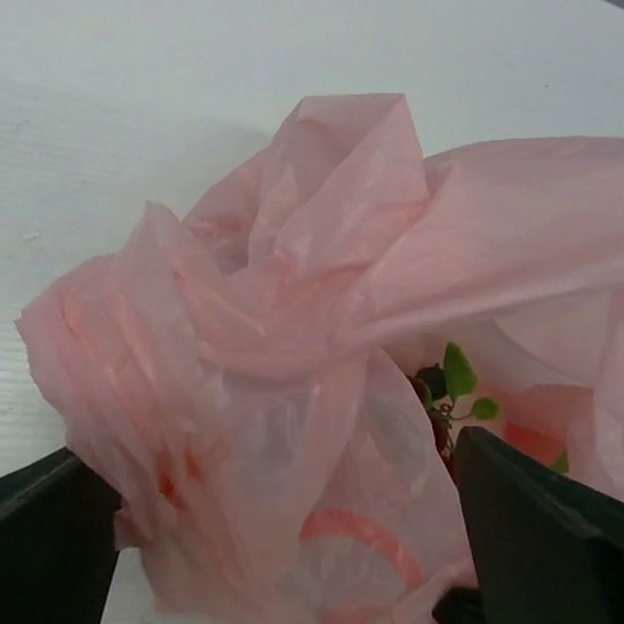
The bag at (168, 366) has a depth from the camera of 13.2 centimeters.
In the photo, the bag at (168, 366) is found to the left of the gripper.
